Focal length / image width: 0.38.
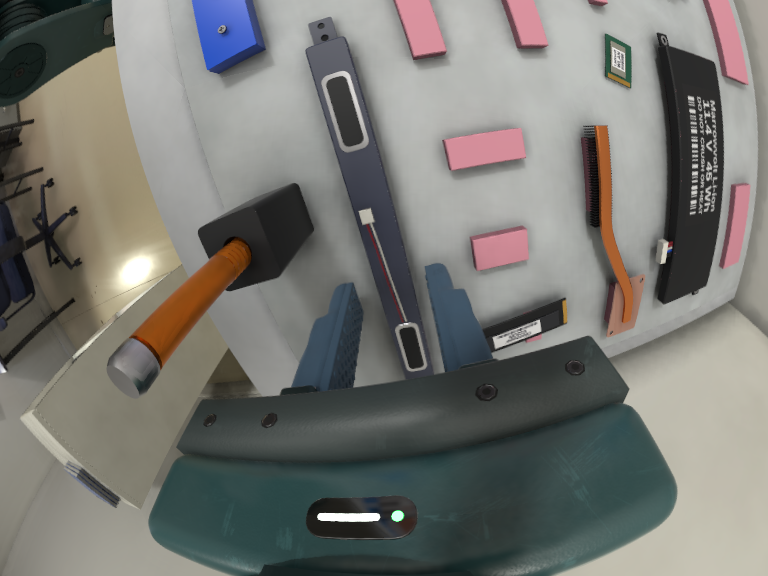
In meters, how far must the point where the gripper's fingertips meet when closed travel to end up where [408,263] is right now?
0.017

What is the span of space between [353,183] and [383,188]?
0.048 ft

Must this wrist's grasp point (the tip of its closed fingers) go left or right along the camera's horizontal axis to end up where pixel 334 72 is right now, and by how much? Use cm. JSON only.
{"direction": "left", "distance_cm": 2.7}

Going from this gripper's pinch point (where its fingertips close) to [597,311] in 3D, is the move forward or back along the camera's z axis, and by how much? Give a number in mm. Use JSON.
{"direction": "forward", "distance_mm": 26}

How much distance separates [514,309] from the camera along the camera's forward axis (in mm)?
179

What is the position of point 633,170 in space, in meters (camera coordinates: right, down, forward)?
(0.158, -0.075, 0.129)

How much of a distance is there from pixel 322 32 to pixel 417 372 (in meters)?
0.208

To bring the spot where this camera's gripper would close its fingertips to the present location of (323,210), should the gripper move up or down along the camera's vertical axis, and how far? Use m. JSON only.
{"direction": "up", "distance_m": 0.043}

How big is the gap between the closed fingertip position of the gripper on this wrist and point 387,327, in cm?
4.2

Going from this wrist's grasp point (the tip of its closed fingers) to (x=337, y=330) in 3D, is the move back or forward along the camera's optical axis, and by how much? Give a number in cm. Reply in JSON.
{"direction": "back", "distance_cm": 3.8}

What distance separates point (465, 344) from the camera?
88 mm

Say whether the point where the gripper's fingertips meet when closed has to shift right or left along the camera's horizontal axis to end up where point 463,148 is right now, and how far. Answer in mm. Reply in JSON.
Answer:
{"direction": "right", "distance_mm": 34}

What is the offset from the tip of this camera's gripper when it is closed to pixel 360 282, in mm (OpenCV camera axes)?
(-18, -4, 20)

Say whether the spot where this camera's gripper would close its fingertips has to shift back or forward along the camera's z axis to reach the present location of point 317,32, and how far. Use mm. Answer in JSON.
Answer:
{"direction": "back", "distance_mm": 50}

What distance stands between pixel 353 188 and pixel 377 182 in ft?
0.039

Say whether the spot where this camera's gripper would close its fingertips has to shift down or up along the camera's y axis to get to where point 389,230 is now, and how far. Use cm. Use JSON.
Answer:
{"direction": "up", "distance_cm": 3.0}

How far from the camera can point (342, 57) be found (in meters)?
0.105

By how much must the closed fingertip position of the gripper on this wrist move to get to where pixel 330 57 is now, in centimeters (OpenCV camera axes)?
(-2.9, -10.7, -4.8)

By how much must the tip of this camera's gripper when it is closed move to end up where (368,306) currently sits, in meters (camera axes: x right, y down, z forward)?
(-0.014, 0.010, 0.027)

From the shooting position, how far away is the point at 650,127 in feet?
0.371
